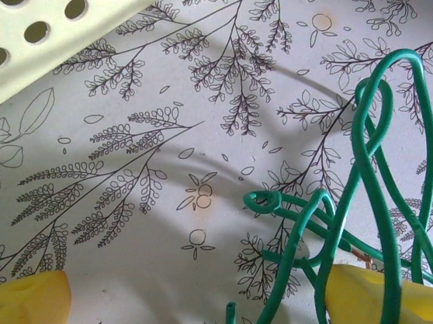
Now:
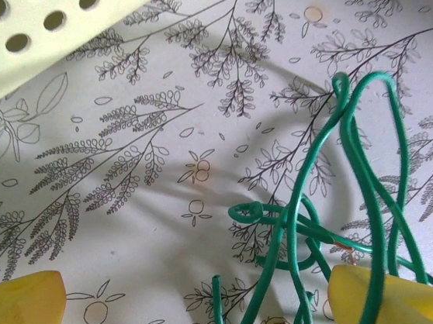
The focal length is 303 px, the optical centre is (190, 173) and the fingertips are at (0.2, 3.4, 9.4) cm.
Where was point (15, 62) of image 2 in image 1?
out of view
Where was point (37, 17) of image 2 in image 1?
[16, 28]
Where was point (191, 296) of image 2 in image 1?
out of view
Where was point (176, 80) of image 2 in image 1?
[174, 95]
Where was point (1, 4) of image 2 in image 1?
out of view
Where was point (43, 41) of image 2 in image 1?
[25, 55]
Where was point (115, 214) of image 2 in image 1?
[107, 246]
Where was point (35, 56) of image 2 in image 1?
[16, 71]
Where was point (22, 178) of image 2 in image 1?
[3, 207]
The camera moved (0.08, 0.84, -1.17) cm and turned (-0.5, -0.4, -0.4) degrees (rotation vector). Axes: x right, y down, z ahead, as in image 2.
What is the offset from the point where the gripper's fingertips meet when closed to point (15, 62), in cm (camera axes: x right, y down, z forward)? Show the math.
Same point in image 1: out of view, so can't triangulate
Depth ≈ 10.6 cm
Right of the camera = (x − centre x) × depth / focal length = (15 − 190) × 10.6 / 303 = -6.1 cm
Down from the camera = (y − centre y) × depth / focal length = (62 − 173) × 10.6 / 303 = -3.9 cm
Offset = (right, down, depth) − fingertips = (-6.1, -3.9, 10.6) − (0.2, 3.4, 9.4) = (-6.3, -7.3, 1.2) cm
Between the fingers? no
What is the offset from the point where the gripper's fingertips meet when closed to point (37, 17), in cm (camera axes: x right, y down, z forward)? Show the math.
Same point in image 1: (16, 28)
Lens distortion: small
With the camera's turn undone = (16, 28) rotated by (0.5, 0.4, 0.4) degrees = (19, 24)
Parallax in x = 19 − 37 = -18 px
Pixels from centre = 19 − 190 = -171 px
Depth = (focal length × move right − pixels from centre × move ahead) / parallax = (303 × 0.08 − (-171) × (-1.17)) / (-18) = (24.24 − 200.07) / (-18) = -175.83 / (-18) = 9.8 cm
Right of the camera = (x − centre x) × depth / focal length = (37 − 190) × 9.8 / 303 = -4.9 cm
Down from the camera = (y − centre y) × depth / focal length = (17 − 173) × 9.8 / 303 = -5.0 cm
Offset = (right, down, depth) − fingertips = (-4.9, -5.0, 9.8) − (0.2, 3.4, 9.4) = (-5.1, -8.4, 0.4) cm
Between the fingers? no
